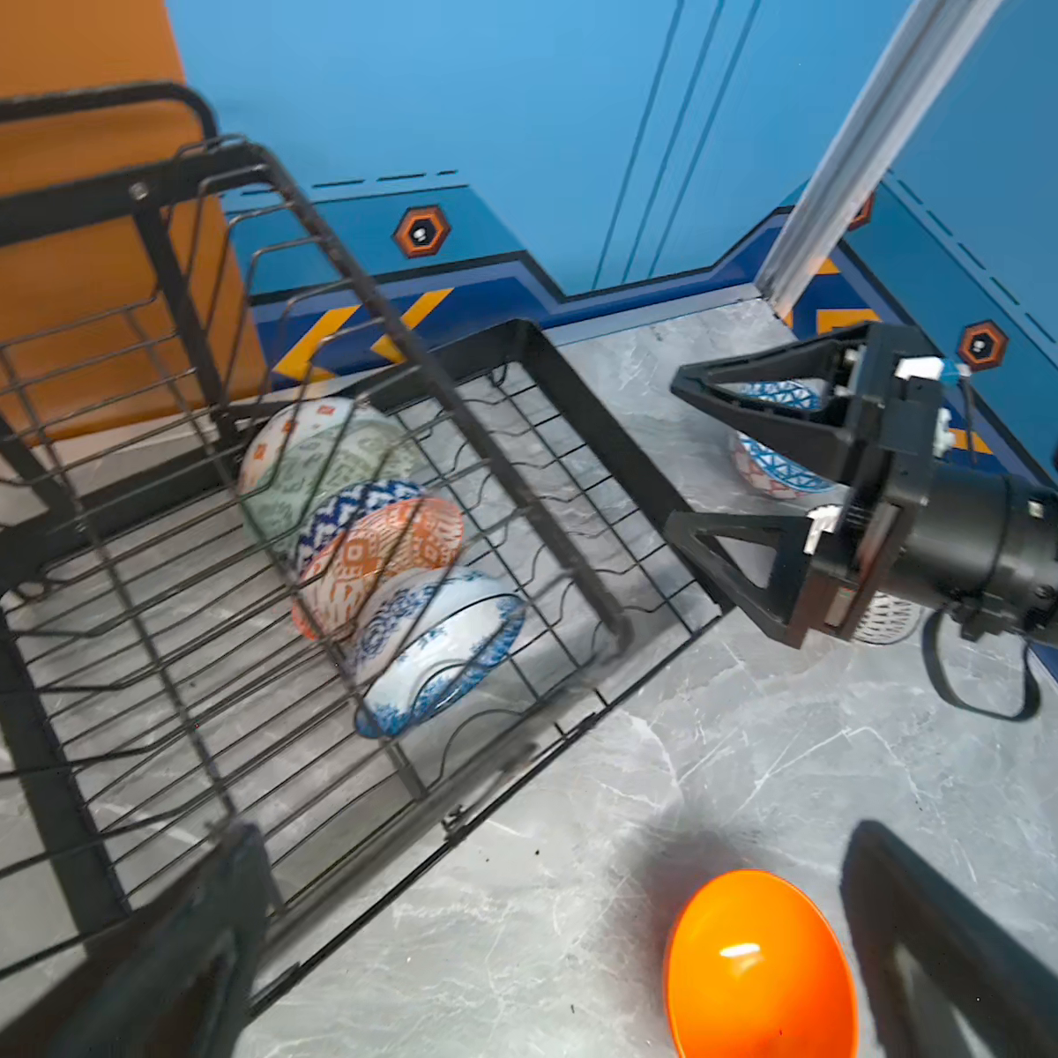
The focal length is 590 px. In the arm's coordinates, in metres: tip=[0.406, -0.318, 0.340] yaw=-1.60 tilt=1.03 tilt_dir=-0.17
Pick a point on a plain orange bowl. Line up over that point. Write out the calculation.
Plain orange bowl: pixel (761, 997)
Spot straight below the gripper: (437, 898)
Offset right in the image ≈ 0.197 m
Offset up in the image ≈ -0.050 m
Image right, in the arm's axes = (cos(yaw), sin(yaw)) = (cos(-1.60), sin(-1.60)) = (-0.029, -1.000)
Image up, in the arm's axes = (-sin(yaw), cos(yaw)) = (1.000, -0.029)
Move = offset right × image right + offset up × image up = 0.197 × (-0.029, -1.000) + (-0.050) × (1.000, -0.029) = (-0.056, -0.196) m
Target = tip + move = (0.406, -0.318) + (-0.056, -0.196) = (0.350, -0.514) m
Length of the move = √((-0.056)² + (-0.196)²) = 0.204 m
Lined up already (within 0.02 m)? 0.204 ≥ 0.02, so no
